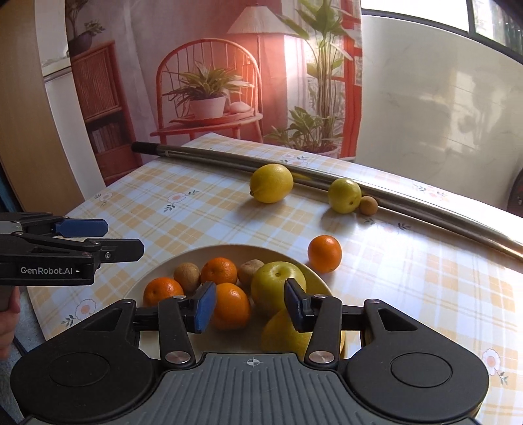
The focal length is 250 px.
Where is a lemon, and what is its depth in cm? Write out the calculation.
Position in the image: (271, 183)
Edges: (255, 199), (286, 167)
Span in pixels = sqrt((286 - 255)^2 + (199 - 167)^2) = 45 px
Physical span: about 6.2 cm
Distance = focal length * physical span / span in pixels = 250 * 6.2 / 45 = 34.4 cm
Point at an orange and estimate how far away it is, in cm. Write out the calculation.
Position in the image: (324, 248)
Edges: (324, 235), (324, 273)
Span in pixels = 273 - 235 = 38 px
Physical span: about 3.9 cm
Distance = focal length * physical span / span in pixels = 250 * 3.9 / 38 = 25.7 cm
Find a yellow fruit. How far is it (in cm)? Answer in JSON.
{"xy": [284, 333], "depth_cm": 14.1}
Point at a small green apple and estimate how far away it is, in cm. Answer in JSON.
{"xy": [345, 195], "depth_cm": 29.6}
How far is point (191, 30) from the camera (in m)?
0.663
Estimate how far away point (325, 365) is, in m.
0.054
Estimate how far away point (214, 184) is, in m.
0.412
